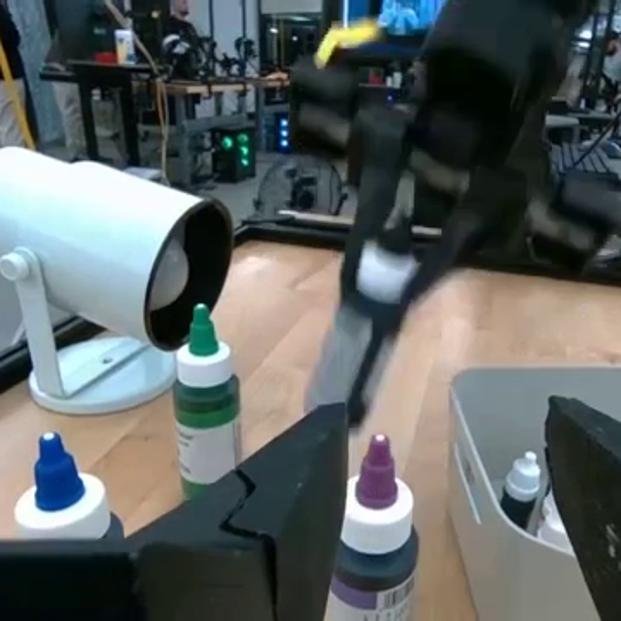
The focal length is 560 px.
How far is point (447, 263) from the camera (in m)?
0.26
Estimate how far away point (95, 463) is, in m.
0.34
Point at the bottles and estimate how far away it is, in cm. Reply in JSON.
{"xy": [202, 406], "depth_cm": 28.3}
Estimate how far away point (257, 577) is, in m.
0.06
